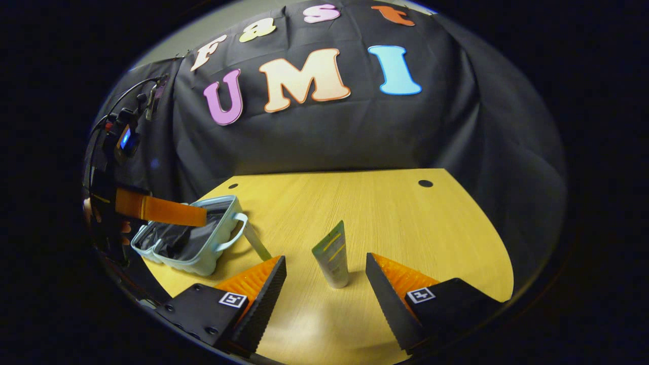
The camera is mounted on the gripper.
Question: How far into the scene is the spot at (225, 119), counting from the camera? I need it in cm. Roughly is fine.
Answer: 69 cm.

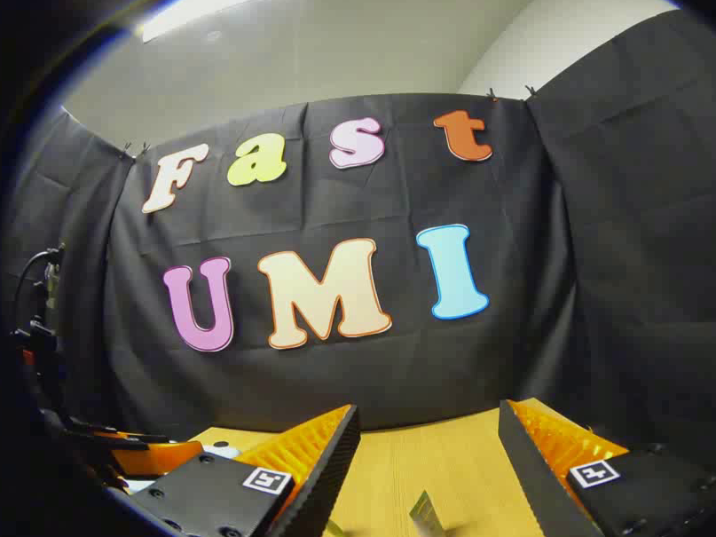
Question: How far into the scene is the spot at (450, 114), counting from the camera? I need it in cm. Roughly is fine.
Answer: 108 cm.

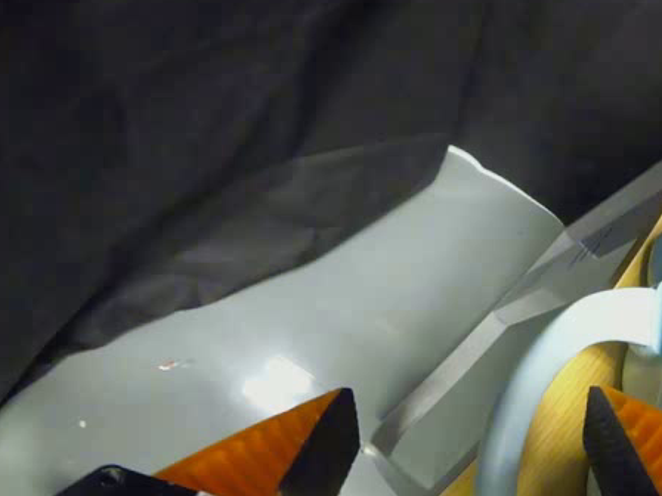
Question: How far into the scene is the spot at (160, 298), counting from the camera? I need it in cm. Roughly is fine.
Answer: 86 cm.

